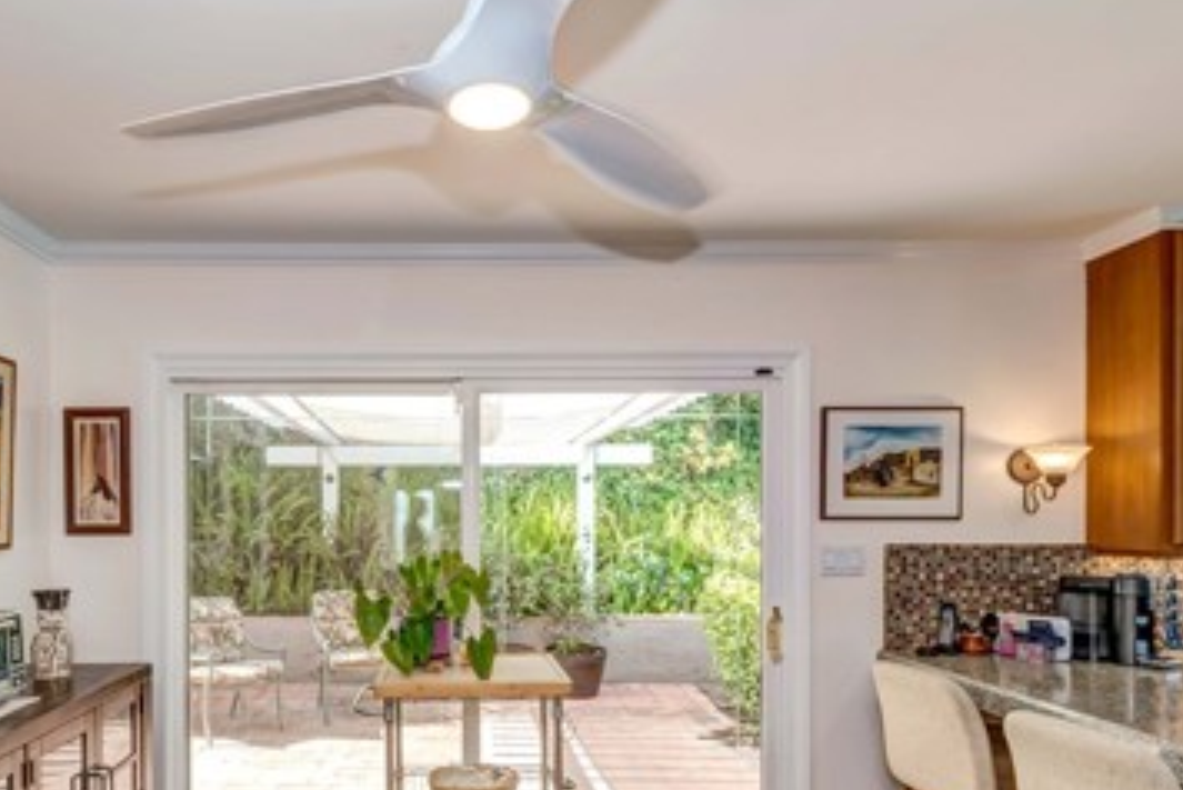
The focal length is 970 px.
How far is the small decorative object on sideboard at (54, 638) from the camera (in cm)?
286.3
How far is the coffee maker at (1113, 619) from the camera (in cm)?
309.6
